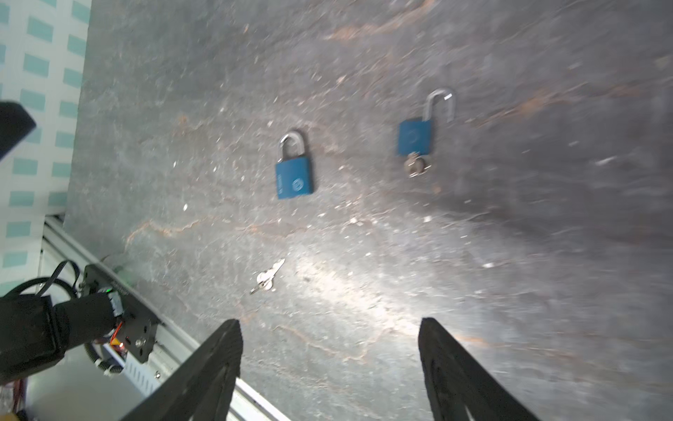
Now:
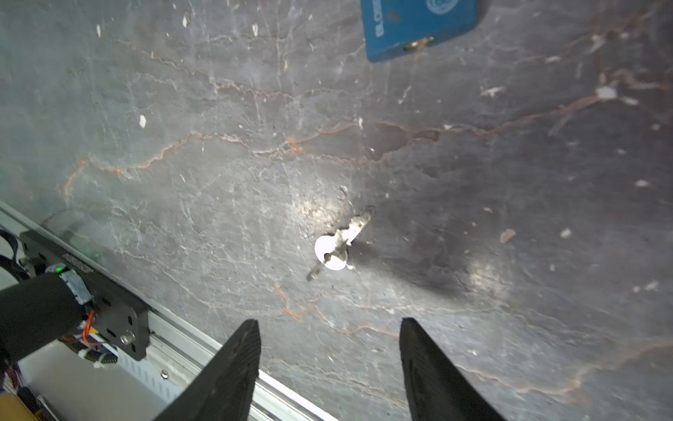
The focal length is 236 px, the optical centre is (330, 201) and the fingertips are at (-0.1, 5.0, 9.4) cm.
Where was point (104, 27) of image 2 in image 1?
[178, 163]
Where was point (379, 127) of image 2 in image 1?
[285, 223]
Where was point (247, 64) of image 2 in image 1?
[238, 190]
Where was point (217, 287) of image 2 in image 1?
[205, 303]
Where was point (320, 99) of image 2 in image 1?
[265, 209]
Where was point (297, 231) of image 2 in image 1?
[251, 270]
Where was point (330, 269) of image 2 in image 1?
[263, 290]
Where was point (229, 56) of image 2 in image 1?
[231, 186]
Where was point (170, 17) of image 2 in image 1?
[209, 166]
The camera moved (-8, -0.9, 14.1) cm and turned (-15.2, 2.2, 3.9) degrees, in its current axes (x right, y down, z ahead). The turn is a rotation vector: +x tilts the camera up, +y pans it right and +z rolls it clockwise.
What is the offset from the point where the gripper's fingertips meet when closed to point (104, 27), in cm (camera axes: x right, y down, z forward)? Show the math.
In image 1: (178, 163)
Lens distortion: small
With the camera's turn undone = (178, 163) rotated by (15.2, -2.2, -3.9) degrees = (147, 105)
Disparity in y = 105 - 27 = 78 px
Pixels from centre = 105 - 201 = -96 px
Depth = (focal length · move down - pixels from centre · move ahead) / disparity = (236 · (-0.9) - (-96) · 14.1) / 78 = (-212.4 - (-1353.6)) / 78 = 1141.2 / 78 = 14.6 cm
Right of the camera ≈ -14.1 cm
Down from the camera ≈ -10.2 cm
From the fingertips = (right, down, depth) - fingertips = (-14.1, -10.2, 14.6) - (-0.1, 5.0, 9.4) = (-14.0, -15.2, 5.2) cm
Between the fingers? no
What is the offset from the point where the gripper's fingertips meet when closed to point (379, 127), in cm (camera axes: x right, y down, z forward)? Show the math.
In image 1: (285, 223)
Lens distortion: small
With the camera's turn undone = (285, 223) rotated by (15.2, -2.2, -3.9) degrees = (275, 163)
Disparity in x = 275 - 379 = -104 px
Pixels from centre = 275 - 330 = -55 px
Depth = (focal length · move right - pixels from centre · move ahead) / disparity = (236 · (-8) - (-55) · 14.1) / (-104) = (-1888 - (-775.5)) / (-104) = -1112.5 / (-104) = 10.7 cm
Right of the camera ≈ 2.2 cm
Down from the camera ≈ -3.2 cm
From the fingertips = (right, down, depth) - fingertips = (2.2, -3.2, 10.7) - (-0.1, 5.0, 9.4) = (2.3, -8.2, 1.3) cm
Between the fingers? no
